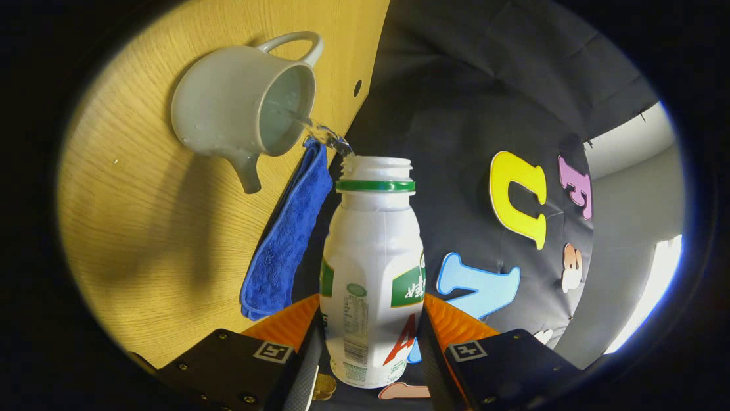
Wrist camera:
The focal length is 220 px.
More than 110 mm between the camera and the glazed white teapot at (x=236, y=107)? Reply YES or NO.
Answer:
NO.
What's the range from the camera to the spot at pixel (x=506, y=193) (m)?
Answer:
0.521 m.
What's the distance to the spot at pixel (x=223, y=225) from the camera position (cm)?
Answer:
17.2 cm.
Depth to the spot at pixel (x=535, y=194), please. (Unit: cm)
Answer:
54.5 cm.
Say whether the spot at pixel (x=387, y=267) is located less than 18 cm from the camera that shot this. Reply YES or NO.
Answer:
YES.
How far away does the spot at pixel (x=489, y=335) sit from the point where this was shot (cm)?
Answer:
6.6 cm.
